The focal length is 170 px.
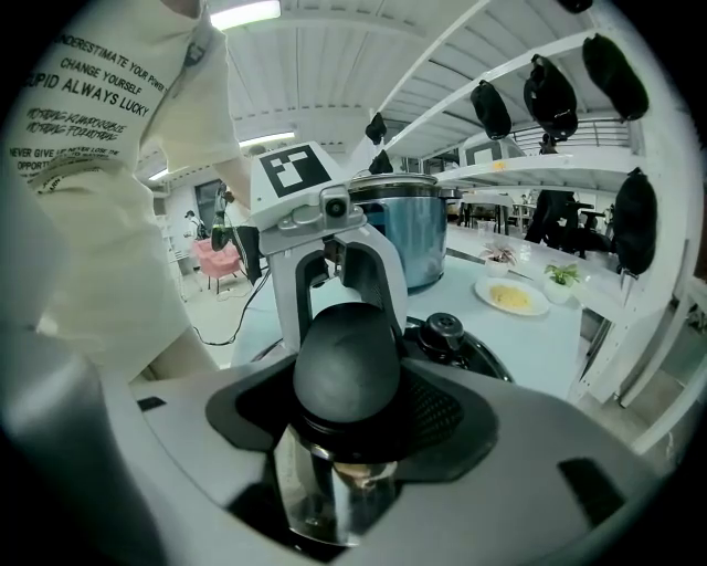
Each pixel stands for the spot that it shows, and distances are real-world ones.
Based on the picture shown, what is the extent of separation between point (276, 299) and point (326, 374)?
0.231 feet

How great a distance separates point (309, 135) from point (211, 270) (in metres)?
3.729

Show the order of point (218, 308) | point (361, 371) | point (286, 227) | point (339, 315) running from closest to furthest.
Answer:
point (361, 371)
point (339, 315)
point (286, 227)
point (218, 308)

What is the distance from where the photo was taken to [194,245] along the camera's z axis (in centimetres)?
223.6

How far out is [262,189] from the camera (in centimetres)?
12.3

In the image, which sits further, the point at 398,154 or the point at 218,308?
the point at 218,308

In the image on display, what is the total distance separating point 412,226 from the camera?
24.5 centimetres

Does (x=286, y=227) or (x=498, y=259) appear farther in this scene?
(x=498, y=259)

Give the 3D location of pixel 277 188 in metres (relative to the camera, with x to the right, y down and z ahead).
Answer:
(-0.061, -0.076, 0.126)

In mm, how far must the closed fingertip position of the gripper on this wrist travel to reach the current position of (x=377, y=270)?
78

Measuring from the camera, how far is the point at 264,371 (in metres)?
0.078

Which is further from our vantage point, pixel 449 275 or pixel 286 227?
pixel 449 275

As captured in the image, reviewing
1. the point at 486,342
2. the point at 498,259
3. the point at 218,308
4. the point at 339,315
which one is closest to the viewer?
the point at 339,315

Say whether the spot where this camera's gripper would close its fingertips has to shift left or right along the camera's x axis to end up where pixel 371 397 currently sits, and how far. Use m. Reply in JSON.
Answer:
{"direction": "right", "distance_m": 0.018}

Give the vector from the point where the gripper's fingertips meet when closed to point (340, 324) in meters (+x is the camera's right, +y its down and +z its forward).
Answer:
(0.001, -0.021, 0.006)

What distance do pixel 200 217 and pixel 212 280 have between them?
2.474 meters

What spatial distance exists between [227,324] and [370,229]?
6.399 feet

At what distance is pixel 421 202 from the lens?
23.5 centimetres

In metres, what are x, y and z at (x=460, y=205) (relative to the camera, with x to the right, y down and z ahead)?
(1.452, -0.958, 1.863)

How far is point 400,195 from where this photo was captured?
23.1 centimetres

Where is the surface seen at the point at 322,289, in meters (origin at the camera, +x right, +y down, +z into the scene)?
(-0.065, 0.026, 0.390)

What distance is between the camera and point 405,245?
0.255 m

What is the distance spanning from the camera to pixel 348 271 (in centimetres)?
18.0

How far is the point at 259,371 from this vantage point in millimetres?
76

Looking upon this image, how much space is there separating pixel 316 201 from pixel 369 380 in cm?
14.5

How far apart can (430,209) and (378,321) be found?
0.220m

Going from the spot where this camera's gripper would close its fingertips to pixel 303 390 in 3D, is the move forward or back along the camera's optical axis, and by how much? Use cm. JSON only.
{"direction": "back", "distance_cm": 2.7}
